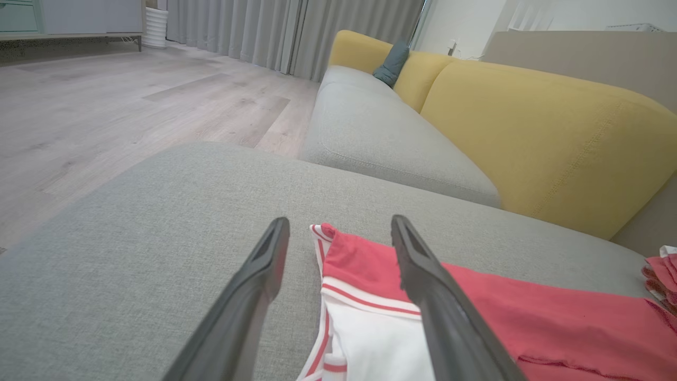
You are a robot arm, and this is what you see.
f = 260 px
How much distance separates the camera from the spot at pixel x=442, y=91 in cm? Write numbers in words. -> One hundred thirty-seven centimetres.
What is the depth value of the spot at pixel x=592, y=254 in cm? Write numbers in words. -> Forty-three centimetres.
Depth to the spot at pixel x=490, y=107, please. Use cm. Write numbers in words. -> Ninety-four centimetres.
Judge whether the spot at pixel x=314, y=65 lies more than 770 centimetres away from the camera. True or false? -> False.
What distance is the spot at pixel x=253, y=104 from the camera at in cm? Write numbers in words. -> One hundred ninety centimetres.
